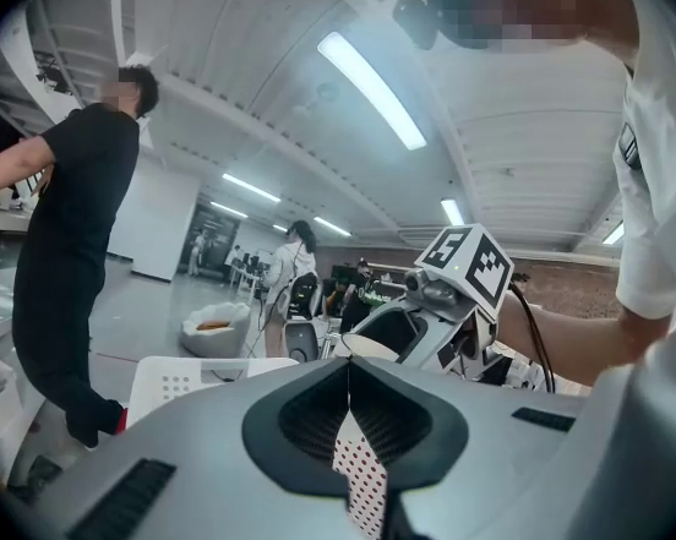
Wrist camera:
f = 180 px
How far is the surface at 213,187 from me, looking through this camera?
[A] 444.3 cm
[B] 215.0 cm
A

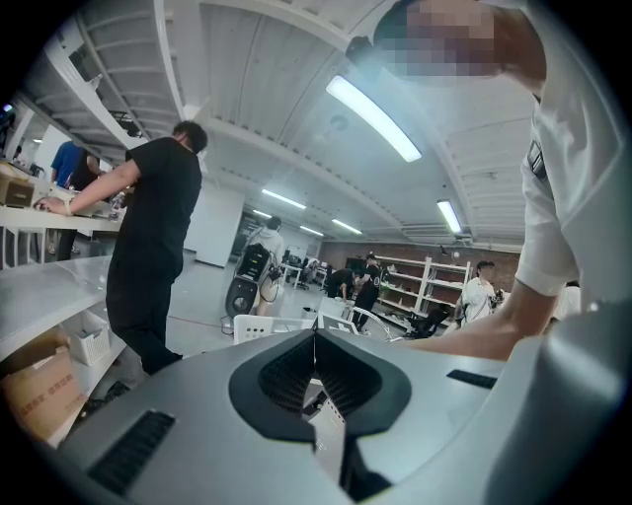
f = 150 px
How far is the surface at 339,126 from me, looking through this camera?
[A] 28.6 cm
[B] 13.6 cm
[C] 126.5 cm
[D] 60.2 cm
C

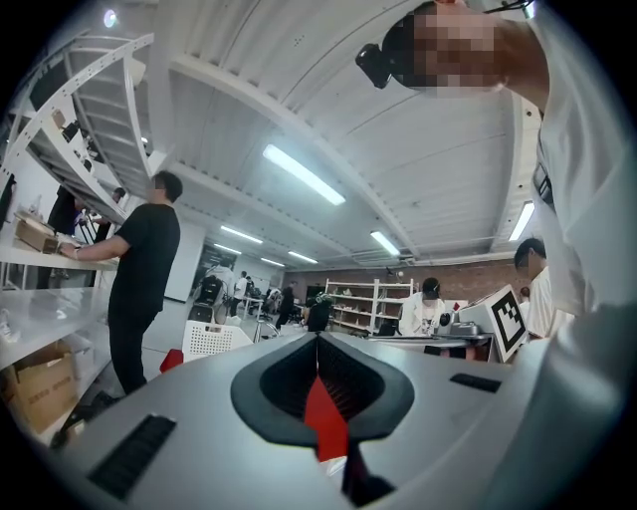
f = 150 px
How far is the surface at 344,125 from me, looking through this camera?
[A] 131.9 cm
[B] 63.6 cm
A

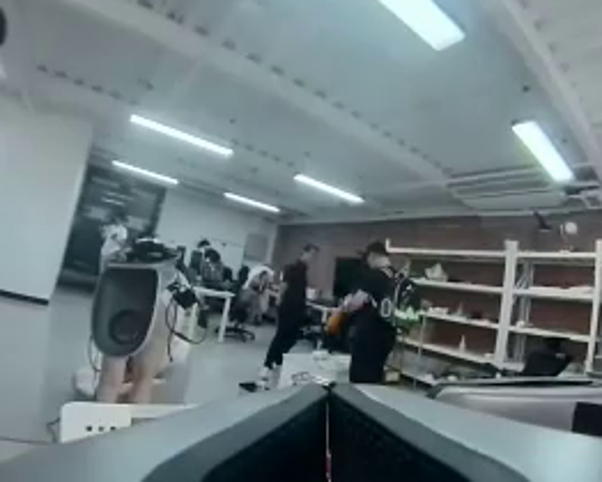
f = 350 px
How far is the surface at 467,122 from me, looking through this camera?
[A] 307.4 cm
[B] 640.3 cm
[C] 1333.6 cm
A

